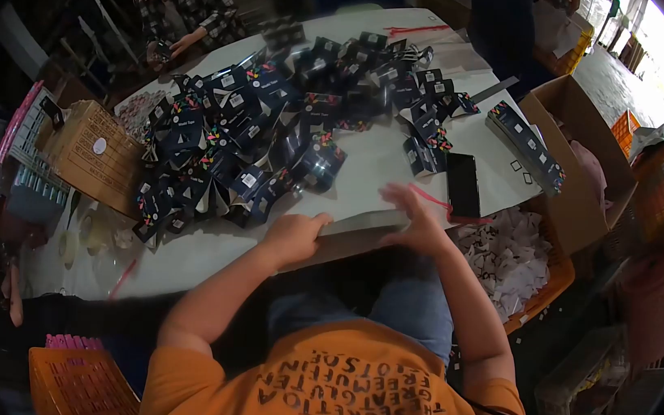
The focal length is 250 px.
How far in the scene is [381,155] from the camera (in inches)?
21.40

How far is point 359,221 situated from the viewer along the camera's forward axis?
41.9 centimetres

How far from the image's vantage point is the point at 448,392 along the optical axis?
0.706 feet

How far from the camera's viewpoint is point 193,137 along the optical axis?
0.441 m

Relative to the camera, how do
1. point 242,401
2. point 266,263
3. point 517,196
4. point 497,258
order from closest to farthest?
point 242,401 → point 266,263 → point 517,196 → point 497,258

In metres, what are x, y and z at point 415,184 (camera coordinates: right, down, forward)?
(0.176, -0.047, 0.502)

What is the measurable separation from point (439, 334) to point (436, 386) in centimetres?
22.1

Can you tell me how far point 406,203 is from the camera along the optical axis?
1.338 ft

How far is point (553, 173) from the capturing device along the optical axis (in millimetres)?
445

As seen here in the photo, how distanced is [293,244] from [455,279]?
0.267 metres

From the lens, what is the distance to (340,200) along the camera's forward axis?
0.518 meters

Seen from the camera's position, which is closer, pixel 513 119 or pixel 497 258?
pixel 513 119

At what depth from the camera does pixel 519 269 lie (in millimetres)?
688

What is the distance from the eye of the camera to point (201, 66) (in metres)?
0.731

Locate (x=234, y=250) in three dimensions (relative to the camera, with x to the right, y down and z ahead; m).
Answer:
(-0.216, 0.096, 0.516)

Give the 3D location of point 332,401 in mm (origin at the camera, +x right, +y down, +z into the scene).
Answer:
(1, 207, 206)

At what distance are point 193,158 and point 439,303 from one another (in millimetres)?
614

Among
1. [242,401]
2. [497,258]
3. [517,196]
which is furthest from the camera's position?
[497,258]

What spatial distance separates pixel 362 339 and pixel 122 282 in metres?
0.652

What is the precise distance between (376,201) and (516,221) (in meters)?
0.659

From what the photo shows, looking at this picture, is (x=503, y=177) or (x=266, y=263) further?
(x=503, y=177)

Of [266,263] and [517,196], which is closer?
[266,263]

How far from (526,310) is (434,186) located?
0.601 meters
